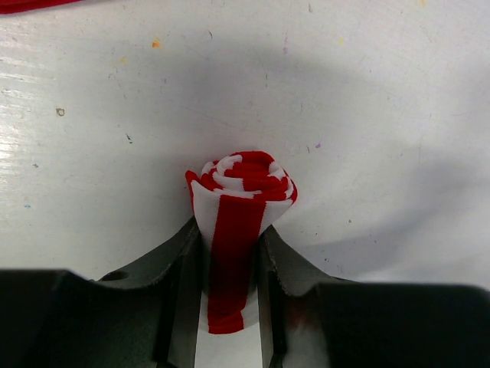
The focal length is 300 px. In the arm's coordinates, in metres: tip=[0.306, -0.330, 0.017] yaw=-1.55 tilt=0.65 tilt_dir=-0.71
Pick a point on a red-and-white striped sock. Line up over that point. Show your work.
Red-and-white striped sock: pixel (241, 180)
Going straight down, the gripper lands at: (223, 212)
Offset right in the image: about -0.006 m, ignoring height (the point only appears right of the landing spot because of the viewpoint)
Offset up in the image: about 0.031 m
Image right, in the arm's axes = (cos(yaw), sin(yaw)) = (cos(-1.55), sin(-1.55)) = (0.021, -1.000)
Image up, in the arm's axes = (-sin(yaw), cos(yaw)) = (1.000, 0.021)
Move = offset right * image right + offset up * image up = -0.006 * (0.021, -1.000) + 0.031 * (1.000, 0.021) = (0.031, 0.007) m
New position = tip + move = (0.306, -0.330) + (0.031, 0.007) = (0.337, -0.323) m
Distance to move = sqrt(0.031^2 + 0.007^2) = 0.032 m
Lined up before moving (within 0.02 m)? 0.032 >= 0.02, so no
